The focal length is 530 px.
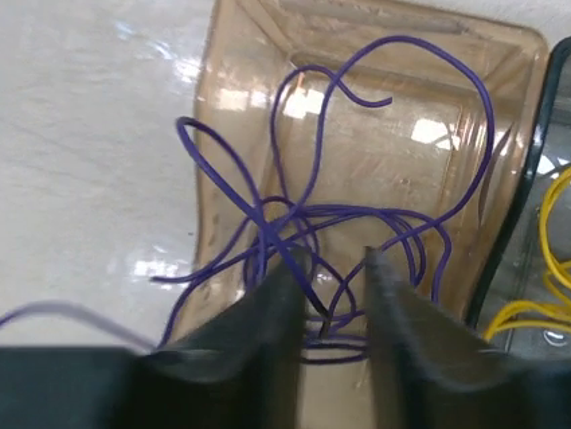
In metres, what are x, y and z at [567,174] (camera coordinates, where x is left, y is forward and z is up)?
(-0.092, 0.164, 0.013)

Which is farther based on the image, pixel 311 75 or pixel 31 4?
pixel 31 4

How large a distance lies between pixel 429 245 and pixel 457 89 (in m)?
0.056

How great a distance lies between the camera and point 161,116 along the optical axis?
203mm

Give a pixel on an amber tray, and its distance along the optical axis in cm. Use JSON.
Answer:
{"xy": [250, 27], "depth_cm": 13.3}

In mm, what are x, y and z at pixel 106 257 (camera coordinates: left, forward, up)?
(68, 212, -16)

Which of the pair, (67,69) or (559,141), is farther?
(67,69)

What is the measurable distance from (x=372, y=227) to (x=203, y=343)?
0.374 feet

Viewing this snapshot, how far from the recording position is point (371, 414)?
193 mm

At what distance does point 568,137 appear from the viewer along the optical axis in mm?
172

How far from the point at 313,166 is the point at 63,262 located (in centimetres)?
10.6

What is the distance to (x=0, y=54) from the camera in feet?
0.705

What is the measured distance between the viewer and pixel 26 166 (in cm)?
21.6

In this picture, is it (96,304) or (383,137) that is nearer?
(383,137)

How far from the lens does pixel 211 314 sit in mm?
97

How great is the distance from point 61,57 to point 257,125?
82 millimetres

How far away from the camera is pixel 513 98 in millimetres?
122

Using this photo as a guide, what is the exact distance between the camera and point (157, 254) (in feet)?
0.680
